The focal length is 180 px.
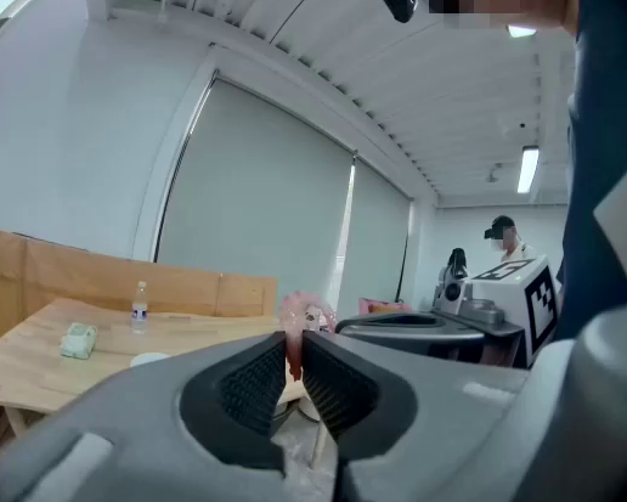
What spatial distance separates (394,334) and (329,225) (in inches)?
76.26

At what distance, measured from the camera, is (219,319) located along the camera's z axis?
997mm

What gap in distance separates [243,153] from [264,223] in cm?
61.4

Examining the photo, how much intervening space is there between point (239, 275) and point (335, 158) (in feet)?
5.597

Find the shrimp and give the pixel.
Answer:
(303, 314)

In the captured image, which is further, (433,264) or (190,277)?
(433,264)

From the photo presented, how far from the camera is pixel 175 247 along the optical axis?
107.3cm

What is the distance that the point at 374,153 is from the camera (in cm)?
227.8

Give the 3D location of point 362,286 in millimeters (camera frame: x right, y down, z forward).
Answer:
(680, 488, 2489)

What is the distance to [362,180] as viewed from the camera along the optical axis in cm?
234.8

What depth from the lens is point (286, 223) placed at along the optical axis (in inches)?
65.01

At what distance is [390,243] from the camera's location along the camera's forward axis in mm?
2916

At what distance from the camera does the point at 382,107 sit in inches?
69.58

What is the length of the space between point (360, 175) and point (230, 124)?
1.698 m

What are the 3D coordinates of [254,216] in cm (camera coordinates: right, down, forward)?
(-48.7, -28.2, 145.1)

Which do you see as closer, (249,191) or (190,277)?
(190,277)

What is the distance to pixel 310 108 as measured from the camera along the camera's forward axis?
1.591 meters

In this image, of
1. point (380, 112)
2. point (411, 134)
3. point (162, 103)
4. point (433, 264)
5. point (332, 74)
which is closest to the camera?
point (162, 103)
